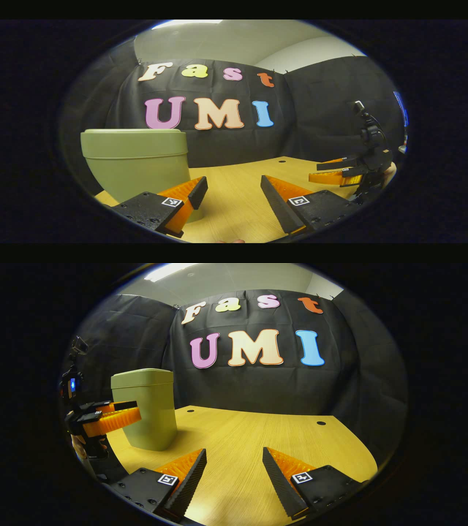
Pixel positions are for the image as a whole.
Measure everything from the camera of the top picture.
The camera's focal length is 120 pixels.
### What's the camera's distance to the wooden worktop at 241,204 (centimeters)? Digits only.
29.0

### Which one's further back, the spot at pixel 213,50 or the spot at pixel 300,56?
spot at pixel 213,50

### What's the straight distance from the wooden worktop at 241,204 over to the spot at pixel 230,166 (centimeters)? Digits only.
50.3

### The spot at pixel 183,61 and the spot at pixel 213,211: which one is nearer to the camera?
spot at pixel 213,211

